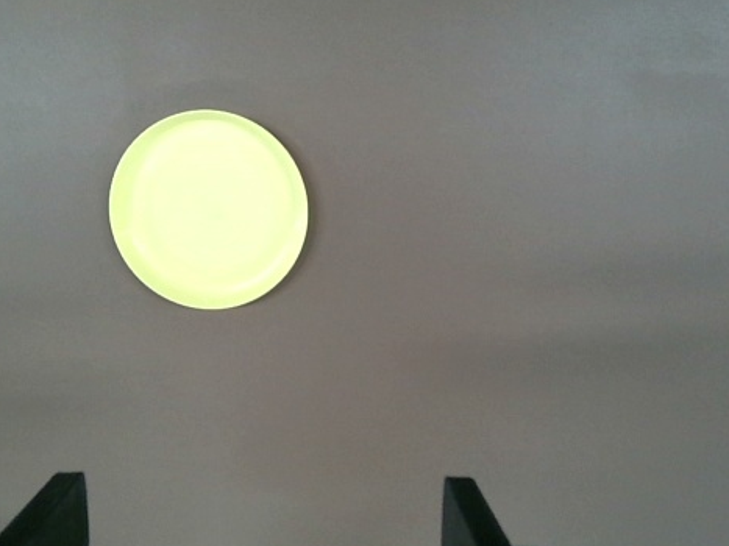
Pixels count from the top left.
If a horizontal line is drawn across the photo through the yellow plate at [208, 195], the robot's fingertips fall below it.
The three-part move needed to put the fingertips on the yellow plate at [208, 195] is 8.2 cm to the left, 8.4 cm up and 42.0 cm forward.
